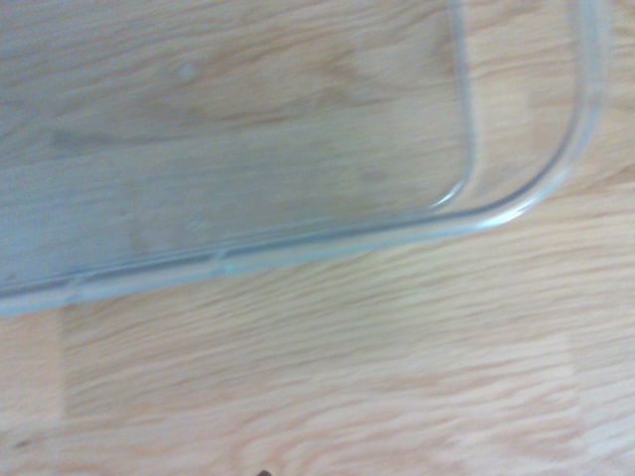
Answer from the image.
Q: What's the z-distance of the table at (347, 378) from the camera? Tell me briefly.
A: 24.7 centimeters, roughly.
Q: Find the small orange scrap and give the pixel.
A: I can't spot any small orange scrap.
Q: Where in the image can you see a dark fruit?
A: I can't tell, because I don't see any dark fruit.
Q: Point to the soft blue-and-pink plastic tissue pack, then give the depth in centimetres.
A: I can't find the soft blue-and-pink plastic tissue pack in this picture.
